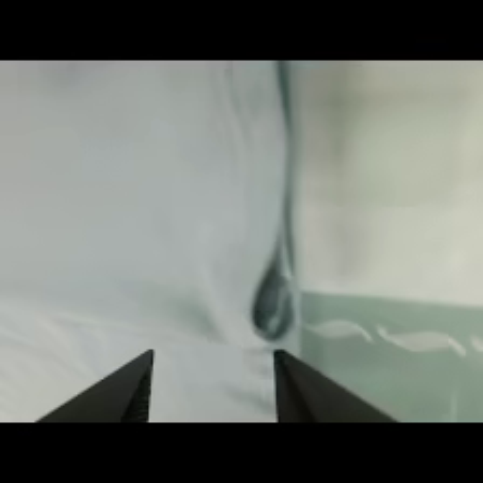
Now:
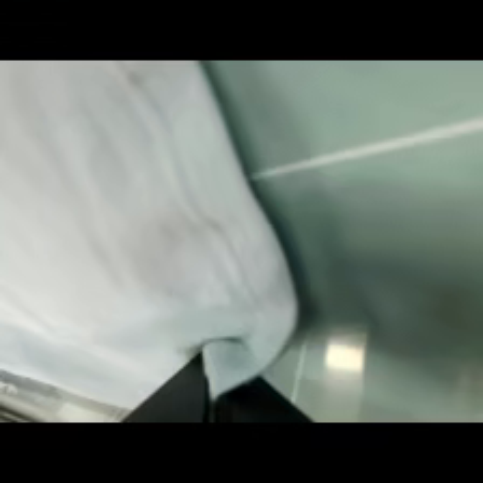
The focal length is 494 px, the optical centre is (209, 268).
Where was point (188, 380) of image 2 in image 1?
on the gripper
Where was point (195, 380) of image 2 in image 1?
on the gripper
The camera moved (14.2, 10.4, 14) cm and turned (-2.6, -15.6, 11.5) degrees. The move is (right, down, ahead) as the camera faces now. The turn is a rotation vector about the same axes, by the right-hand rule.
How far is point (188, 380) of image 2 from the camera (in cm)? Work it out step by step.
Same point in image 1: it moves with the camera, so can't triangulate
Depth ≈ 15.9 cm
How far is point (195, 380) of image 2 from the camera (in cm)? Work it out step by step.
Same point in image 1: it moves with the camera, so can't triangulate
Depth ≈ 15.9 cm
